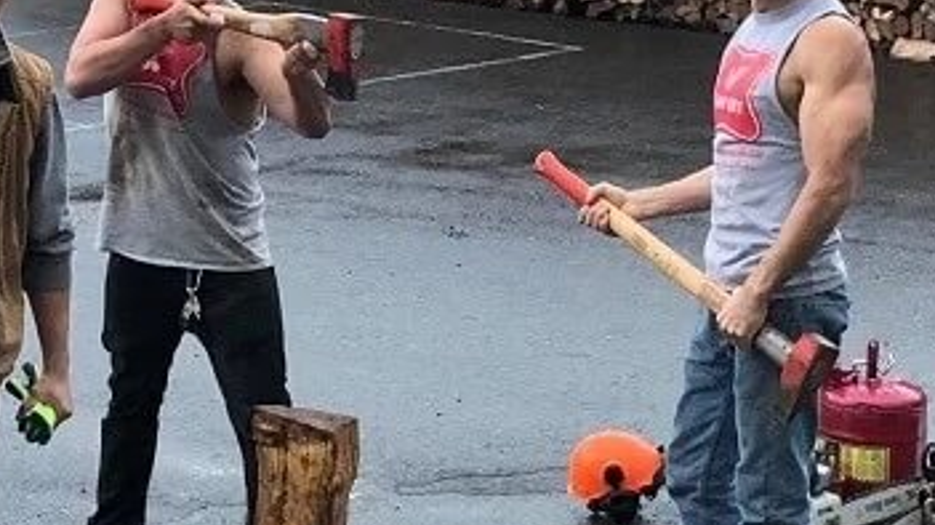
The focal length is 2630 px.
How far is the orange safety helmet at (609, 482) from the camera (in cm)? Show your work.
Opposite edges: (566, 475), (664, 475)
Actual size ≈ 28.4 cm
Apparent size = 664 − 566 = 98 px
Depth = focal length × actual size / apparent size = 2630 × 28.4 / 98 = 762.2 cm
